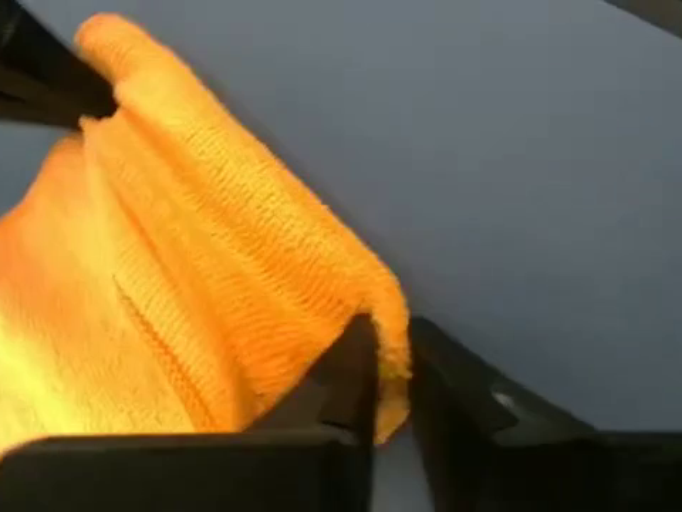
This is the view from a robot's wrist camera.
(1) checking depth order, pixel 152,87 or pixel 343,408 nearer the camera?
Solution: Pixel 343,408.
(2) From this vantage point, how far off is pixel 385,68? Answer in inches. Roughly is fine.
Solution: 4 inches.
(3) Between pixel 68,330 and pixel 553,299, which is nearer the lens?
Solution: Pixel 553,299.
(4) Work out how far pixel 182,280 is from the camera's viewpoint. Answer in inches. Roughly is fine.
Solution: 5 inches.
(5) please estimate depth for pixel 249,162
Answer in inches. Roughly is fine.
Solution: 5 inches.
(6) How far is it from pixel 68,330 over to pixel 553,299? Answer in inches. Roughly is fine.
Solution: 5 inches.
